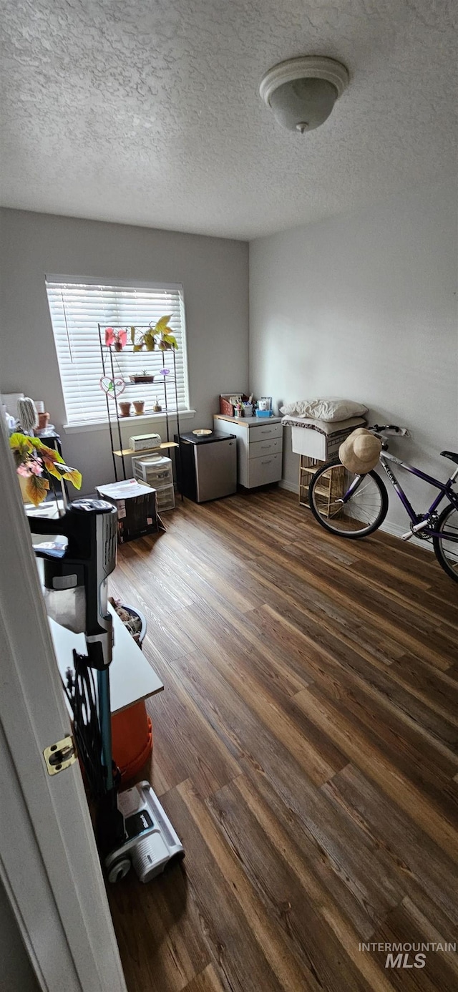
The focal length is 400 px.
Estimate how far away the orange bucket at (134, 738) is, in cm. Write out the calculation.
Edge pixels: (130, 706), (134, 779)
Actual size ≈ 26.4 cm
Size in pixels = √((134 − 130)² + (779 − 706)²) = 73 px
Depth = focal length × actual size ÷ size in pixels = 400 × 26.4 ÷ 73 = 144.7 cm
